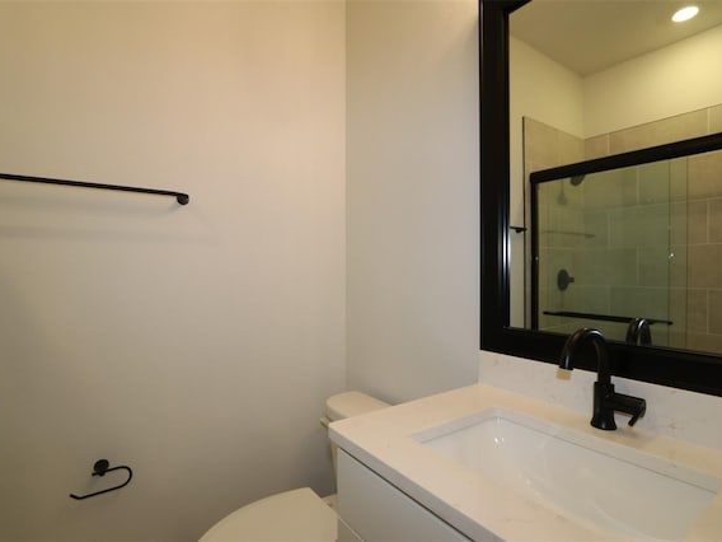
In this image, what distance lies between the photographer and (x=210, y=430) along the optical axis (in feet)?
4.37

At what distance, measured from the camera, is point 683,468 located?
577 millimetres

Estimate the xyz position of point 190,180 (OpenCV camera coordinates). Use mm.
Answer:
(-598, -319, 1295)

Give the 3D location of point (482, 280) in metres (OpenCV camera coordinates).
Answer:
(0.34, 0.03, 1.01)

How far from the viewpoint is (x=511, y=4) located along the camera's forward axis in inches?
37.5

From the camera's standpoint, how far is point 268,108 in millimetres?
1447

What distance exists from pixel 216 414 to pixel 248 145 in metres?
1.01

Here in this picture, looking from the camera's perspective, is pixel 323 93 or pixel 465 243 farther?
pixel 323 93

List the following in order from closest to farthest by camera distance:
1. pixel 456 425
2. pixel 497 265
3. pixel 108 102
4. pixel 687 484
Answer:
1. pixel 687 484
2. pixel 456 425
3. pixel 497 265
4. pixel 108 102

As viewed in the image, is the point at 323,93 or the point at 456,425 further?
the point at 323,93

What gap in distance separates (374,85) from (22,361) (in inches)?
57.8

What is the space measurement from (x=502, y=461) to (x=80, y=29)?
1660 mm

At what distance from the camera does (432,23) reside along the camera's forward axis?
1194 millimetres

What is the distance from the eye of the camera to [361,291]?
1.54m

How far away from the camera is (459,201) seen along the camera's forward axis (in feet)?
3.64

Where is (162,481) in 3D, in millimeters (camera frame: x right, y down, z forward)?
(-668, 709, 1247)

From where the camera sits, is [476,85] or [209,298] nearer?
[476,85]

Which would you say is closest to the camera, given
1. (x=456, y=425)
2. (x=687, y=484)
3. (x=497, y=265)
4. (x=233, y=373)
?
(x=687, y=484)

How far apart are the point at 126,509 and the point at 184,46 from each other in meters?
1.55

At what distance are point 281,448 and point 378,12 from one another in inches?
69.9

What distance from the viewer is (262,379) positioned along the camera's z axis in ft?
4.72

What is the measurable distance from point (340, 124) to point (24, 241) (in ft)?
3.83

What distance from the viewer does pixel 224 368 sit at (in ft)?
4.46
